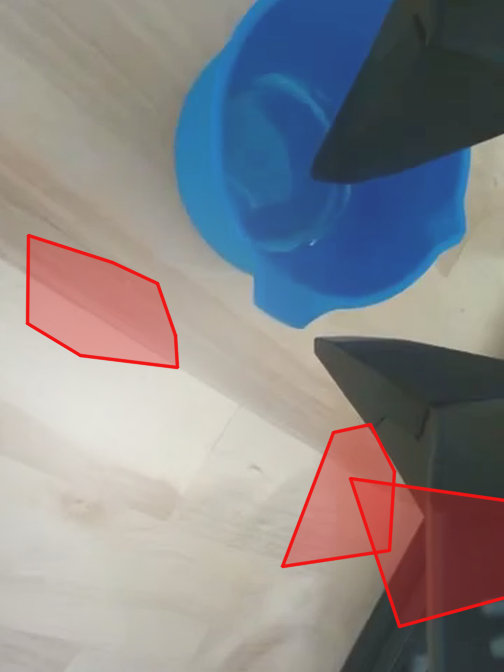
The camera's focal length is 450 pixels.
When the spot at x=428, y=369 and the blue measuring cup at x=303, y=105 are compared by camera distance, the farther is the blue measuring cup at x=303, y=105.
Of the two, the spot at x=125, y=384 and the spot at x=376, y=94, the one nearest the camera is the spot at x=376, y=94.
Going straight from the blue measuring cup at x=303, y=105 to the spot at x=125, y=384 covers 105 mm.
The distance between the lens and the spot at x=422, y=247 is 120 mm.
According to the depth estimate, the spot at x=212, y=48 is 130 mm from the camera.
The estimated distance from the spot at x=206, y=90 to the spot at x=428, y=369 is 75 mm.
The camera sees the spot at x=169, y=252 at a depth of 138 mm.
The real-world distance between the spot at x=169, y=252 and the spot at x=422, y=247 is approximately 74 mm.
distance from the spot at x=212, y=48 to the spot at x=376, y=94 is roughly 85 mm
